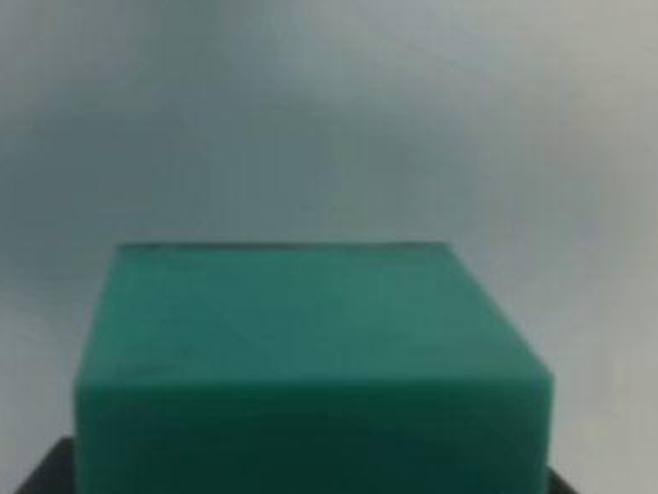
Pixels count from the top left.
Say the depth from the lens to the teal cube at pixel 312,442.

92 mm

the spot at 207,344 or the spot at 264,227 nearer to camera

The spot at 207,344

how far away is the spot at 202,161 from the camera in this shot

181 mm

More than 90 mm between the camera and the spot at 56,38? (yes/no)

Yes

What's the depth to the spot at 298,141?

182 mm

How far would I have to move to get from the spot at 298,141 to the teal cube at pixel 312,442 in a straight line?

97 mm

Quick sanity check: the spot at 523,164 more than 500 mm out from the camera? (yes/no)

No

